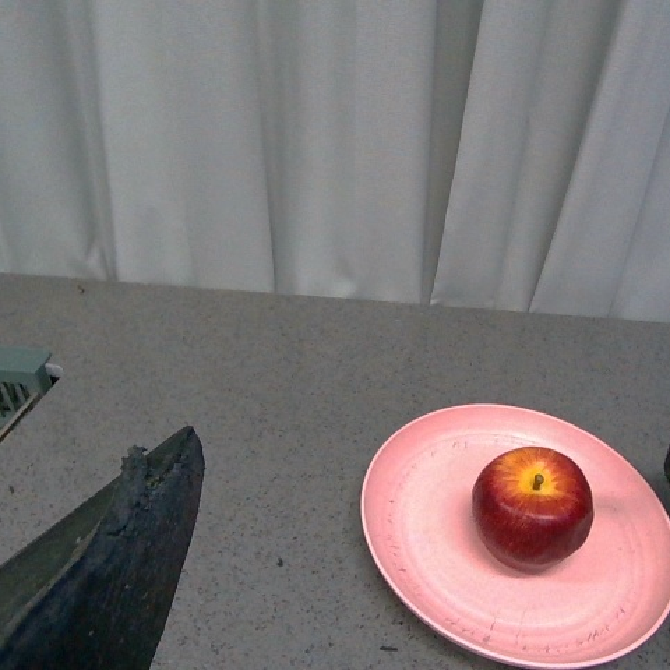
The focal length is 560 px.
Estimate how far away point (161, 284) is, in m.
0.728
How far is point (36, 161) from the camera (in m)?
0.648
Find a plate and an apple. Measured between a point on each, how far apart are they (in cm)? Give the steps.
Plate: pixel (578, 614), depth ~ 36.4 cm
Apple: pixel (532, 496), depth ~ 36.1 cm
Difference in the image plane ~ 8.5 cm
Depth difference = 36.4 - 36.1 = 0.3 cm
Straight-line distance = sqrt(difference in the image plane**2 + depth difference**2) = sqrt(8.5**2 + 0.3**2) = 8.5 cm
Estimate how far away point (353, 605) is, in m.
0.371
